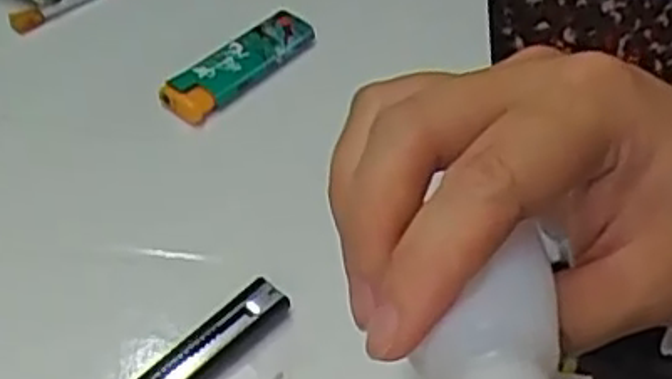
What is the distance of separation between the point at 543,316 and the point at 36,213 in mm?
229

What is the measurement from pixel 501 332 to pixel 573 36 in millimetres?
988

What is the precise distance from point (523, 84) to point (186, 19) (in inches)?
12.77

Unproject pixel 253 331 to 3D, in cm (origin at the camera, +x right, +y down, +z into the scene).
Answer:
(-2.8, 4.9, 31.9)

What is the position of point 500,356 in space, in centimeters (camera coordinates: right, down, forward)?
(3.0, 3.1, 17.4)

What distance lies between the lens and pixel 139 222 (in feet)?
1.166

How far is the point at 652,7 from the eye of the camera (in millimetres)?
1157

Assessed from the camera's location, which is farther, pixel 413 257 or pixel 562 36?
pixel 562 36

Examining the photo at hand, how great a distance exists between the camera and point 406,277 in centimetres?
18.1

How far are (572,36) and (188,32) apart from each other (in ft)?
2.311

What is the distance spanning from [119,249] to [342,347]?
0.304 ft

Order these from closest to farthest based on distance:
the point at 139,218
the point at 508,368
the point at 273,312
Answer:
the point at 508,368 → the point at 273,312 → the point at 139,218

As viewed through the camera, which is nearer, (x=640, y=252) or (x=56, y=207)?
(x=640, y=252)

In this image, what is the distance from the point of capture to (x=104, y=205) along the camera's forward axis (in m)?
0.355

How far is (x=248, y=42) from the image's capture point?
414mm

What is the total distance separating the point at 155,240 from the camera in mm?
353

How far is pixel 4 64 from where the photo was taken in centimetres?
39.7

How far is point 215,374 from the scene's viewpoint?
0.306 meters

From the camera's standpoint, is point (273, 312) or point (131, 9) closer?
point (273, 312)

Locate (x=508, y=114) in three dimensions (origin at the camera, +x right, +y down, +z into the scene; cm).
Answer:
(3.6, -1.6, 19.7)

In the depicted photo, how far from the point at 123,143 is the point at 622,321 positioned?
0.765 ft

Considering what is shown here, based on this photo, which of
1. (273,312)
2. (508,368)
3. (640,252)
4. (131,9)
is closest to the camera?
(508,368)

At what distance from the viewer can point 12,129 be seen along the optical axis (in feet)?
1.220
